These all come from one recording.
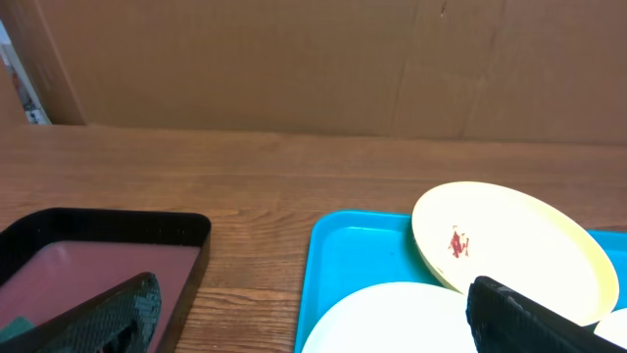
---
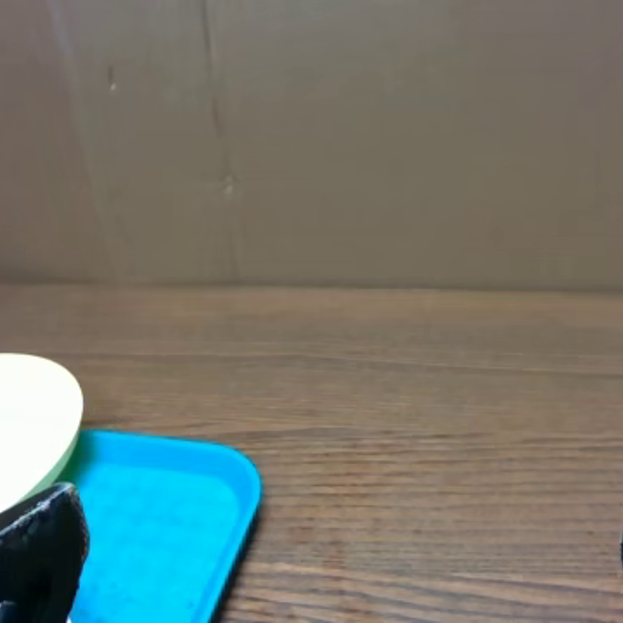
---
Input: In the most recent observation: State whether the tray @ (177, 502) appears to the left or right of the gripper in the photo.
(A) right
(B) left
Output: (B)
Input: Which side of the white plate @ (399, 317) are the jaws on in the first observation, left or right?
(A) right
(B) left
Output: (B)
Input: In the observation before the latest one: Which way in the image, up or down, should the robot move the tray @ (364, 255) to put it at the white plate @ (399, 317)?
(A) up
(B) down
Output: (B)
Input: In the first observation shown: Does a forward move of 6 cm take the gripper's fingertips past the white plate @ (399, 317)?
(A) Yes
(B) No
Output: (B)
